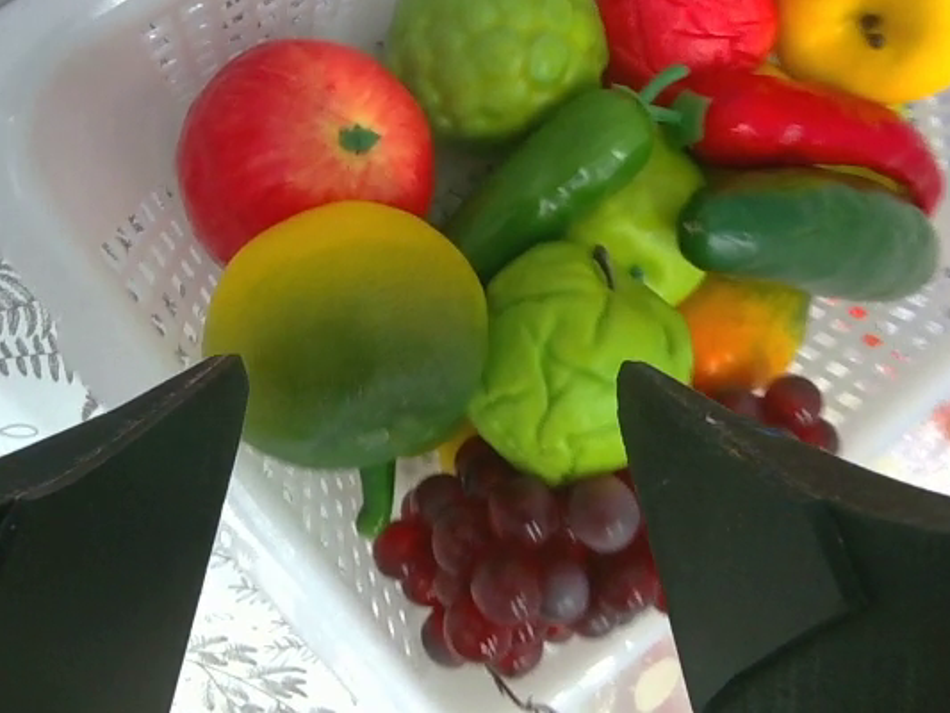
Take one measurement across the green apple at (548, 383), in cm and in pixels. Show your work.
Physical span ≈ 6.1 cm
Endpoints: (495, 448), (636, 280)
Span in the image = √((636 - 495)² + (448 - 280)²) = 219 px
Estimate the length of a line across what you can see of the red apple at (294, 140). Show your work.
Physical span ≈ 7.0 cm
Endpoints: (177, 167), (422, 111)
Span in the image = √((422 - 177)² + (167 - 111)²) = 251 px
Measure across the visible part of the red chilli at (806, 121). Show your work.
Physical span ≈ 2.6 cm
Endpoints: (797, 167), (814, 87)
Span in the image = √((814 - 797)² + (167 - 87)²) = 82 px
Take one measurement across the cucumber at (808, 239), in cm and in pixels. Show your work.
Physical span ≈ 3.7 cm
Endpoints: (798, 287), (823, 176)
Span in the image = √((823 - 798)² + (287 - 176)²) = 114 px
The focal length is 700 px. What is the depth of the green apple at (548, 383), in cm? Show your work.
Depth = focal length · physical span / span in the image = 700 · 6.1 / 219 = 19.5 cm
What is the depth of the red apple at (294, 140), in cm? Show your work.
Depth = focal length · physical span / span in the image = 700 · 7.0 / 251 = 19.5 cm
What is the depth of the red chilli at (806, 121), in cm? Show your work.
Depth = focal length · physical span / span in the image = 700 · 2.6 / 82 = 22.2 cm
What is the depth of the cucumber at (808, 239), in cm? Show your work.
Depth = focal length · physical span / span in the image = 700 · 3.7 / 114 = 22.7 cm
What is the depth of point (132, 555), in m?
0.10
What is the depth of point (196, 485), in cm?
12.2
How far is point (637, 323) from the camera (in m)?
0.19
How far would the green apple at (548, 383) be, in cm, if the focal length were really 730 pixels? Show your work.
Depth = focal length · physical span / span in the image = 730 · 6.1 / 219 = 20.3 cm
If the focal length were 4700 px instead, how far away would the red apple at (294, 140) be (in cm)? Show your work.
Depth = focal length · physical span / span in the image = 4700 · 7.0 / 251 = 131.1 cm
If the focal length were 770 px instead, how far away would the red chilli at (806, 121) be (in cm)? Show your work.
Depth = focal length · physical span / span in the image = 770 · 2.6 / 82 = 24.4 cm
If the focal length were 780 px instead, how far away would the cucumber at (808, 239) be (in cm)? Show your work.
Depth = focal length · physical span / span in the image = 780 · 3.7 / 114 = 25.3 cm
